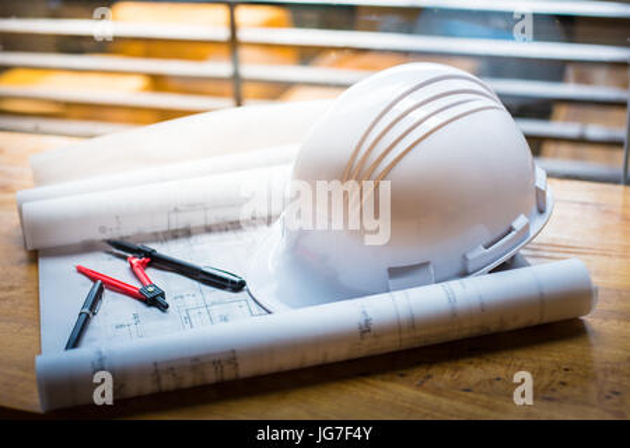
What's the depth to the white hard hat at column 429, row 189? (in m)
0.988 m
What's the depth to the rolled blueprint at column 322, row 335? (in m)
0.948 m
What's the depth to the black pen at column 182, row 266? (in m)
1.099 m
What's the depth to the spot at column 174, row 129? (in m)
1.271 m
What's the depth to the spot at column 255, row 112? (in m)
1.298 m
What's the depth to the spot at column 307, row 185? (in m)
1.033 m
